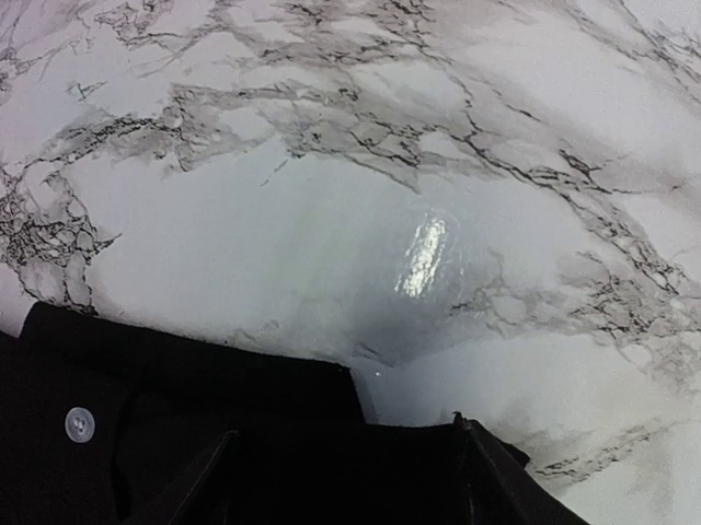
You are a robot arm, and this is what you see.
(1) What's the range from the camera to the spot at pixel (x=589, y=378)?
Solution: about 10.4 centimeters
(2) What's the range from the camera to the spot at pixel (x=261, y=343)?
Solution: about 12.2 centimeters
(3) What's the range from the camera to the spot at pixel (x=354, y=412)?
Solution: about 11.2 centimeters
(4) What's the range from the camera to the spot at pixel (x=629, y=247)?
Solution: about 10.8 centimeters
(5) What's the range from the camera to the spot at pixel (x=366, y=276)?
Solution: about 12.1 centimeters
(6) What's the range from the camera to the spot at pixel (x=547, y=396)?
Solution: about 10.6 centimeters
